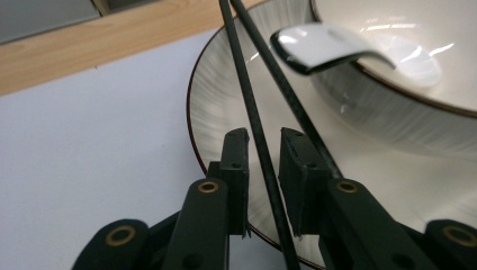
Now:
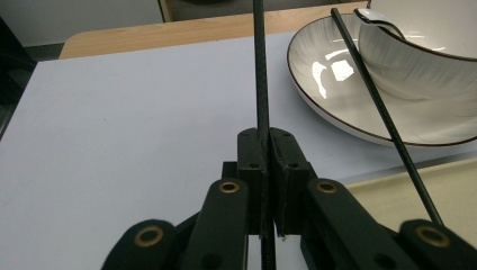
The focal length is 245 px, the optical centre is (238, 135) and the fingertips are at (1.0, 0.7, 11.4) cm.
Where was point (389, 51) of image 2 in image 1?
[358, 86]
